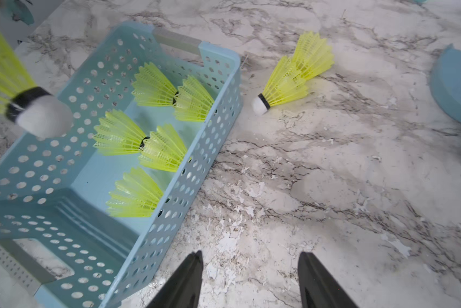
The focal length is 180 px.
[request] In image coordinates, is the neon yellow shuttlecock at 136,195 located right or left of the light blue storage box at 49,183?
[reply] right
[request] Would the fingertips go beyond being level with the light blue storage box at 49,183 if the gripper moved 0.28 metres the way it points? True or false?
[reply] true
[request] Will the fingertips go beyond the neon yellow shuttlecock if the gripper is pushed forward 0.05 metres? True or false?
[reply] false
